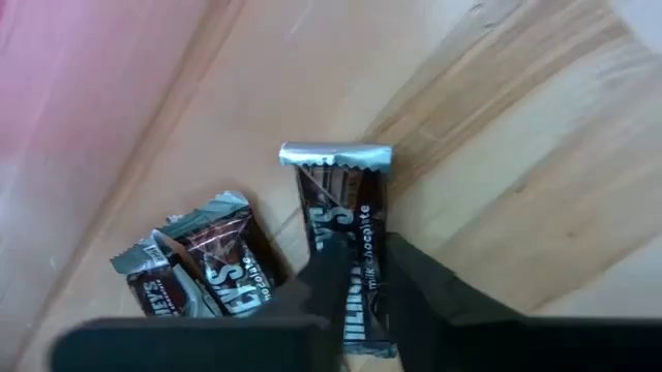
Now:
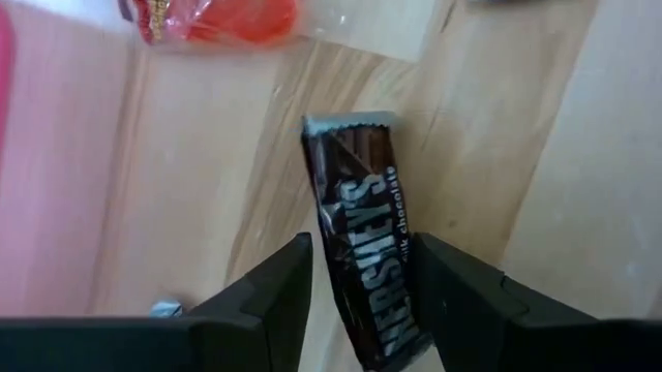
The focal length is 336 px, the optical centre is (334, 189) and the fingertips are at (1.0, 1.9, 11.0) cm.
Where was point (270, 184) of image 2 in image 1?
[409, 120]
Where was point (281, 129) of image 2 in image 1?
[454, 66]
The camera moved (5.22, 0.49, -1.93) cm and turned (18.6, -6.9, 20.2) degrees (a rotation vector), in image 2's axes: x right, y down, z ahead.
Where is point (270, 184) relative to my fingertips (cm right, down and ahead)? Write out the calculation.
In image 1: (409, 120)
Lens distortion: small
With the camera's turn undone = (409, 120) rotated by (-18.6, 6.9, -20.2) degrees = (440, 199)
Disparity in x = 440 − 270 = 170 px
Pixels from centre = 440 − 334 = 106 px
Depth = (focal length × move right − pixels from centre × move ahead) ÷ disparity = (336 × 5.22 − 106 × (-1.93)) ÷ 170 = (1753.92 − (-204.58)) ÷ 170 = 1958.5 ÷ 170 = 11.5 cm
Right of the camera = (x − centre x) × depth ÷ focal length = (270 − 334) × 11.5 ÷ 336 = -2.2 cm
Down from the camera = (y − centre y) × depth ÷ focal length = (184 − 189) × 11.5 ÷ 336 = -0.2 cm
Offset = (right, down, depth) − fingertips = (-2.2, -0.2, 11.5) − (1.0, 1.9, 11.0) = (-3.2, -2.1, 0.5) cm
Is that point where the fingertips would close? maybe
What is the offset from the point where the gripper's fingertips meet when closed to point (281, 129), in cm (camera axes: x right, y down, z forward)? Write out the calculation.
In image 1: (454, 66)
Lens distortion: small
With the camera's turn undone = (454, 66) rotated by (-18.6, 6.9, -20.2) degrees = (459, 137)
Disparity in x = 459 − 281 = 178 px
Pixels from centre = 459 − 334 = 125 px
Depth = (focal length × move right − pixels from centre × move ahead) ÷ disparity = (336 × 5.22 − 125 × (-1.93)) ÷ 178 = (1753.92 − (-241.25)) ÷ 178 = 1995.17 ÷ 178 = 11.2 cm
Right of the camera = (x − centre x) × depth ÷ focal length = (281 − 334) × 11.2 ÷ 336 = -1.8 cm
Down from the camera = (y − centre y) × depth ÷ focal length = (129 − 189) × 11.2 ÷ 336 = -2.0 cm
Offset = (right, down, depth) − fingertips = (-1.8, -2.0, 11.2) − (1.0, 1.9, 11.0) = (-2.8, -3.9, 0.2) cm
Is that point where the fingertips would close? no
